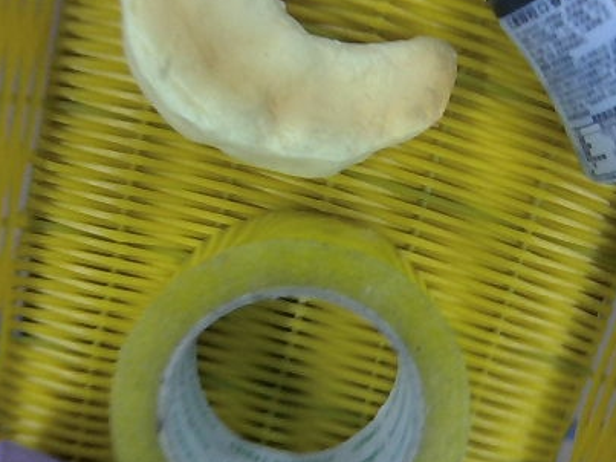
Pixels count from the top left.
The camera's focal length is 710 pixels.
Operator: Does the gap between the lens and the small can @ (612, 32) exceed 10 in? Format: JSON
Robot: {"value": false}
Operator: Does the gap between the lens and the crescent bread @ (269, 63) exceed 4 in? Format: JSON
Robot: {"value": true}
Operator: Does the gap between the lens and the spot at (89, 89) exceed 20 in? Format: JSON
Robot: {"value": false}
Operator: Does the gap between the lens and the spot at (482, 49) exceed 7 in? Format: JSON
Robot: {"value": true}
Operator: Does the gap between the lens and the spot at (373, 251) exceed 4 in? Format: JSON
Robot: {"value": true}
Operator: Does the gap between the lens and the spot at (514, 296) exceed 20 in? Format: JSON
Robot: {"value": false}
